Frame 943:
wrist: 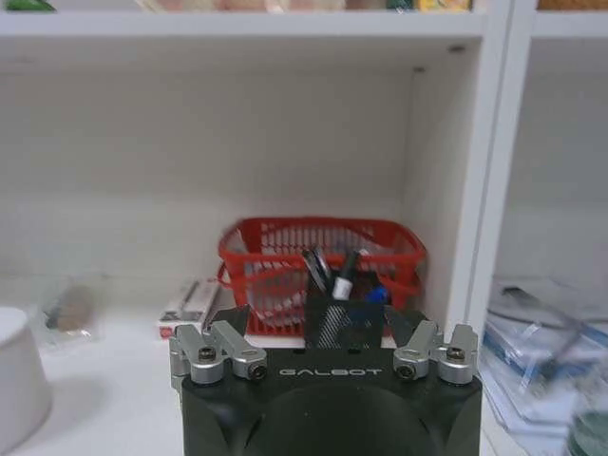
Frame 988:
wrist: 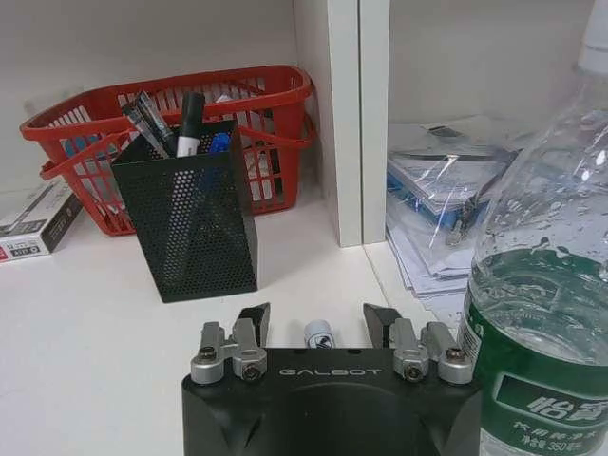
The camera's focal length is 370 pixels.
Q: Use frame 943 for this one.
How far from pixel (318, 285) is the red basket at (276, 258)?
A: 0.057 m
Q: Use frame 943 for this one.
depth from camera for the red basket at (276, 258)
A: 0.411 m
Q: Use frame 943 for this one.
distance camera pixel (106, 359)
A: 0.415 m
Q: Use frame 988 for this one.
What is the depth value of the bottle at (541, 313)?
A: 0.112 m
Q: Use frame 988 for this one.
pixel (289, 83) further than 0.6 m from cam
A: no
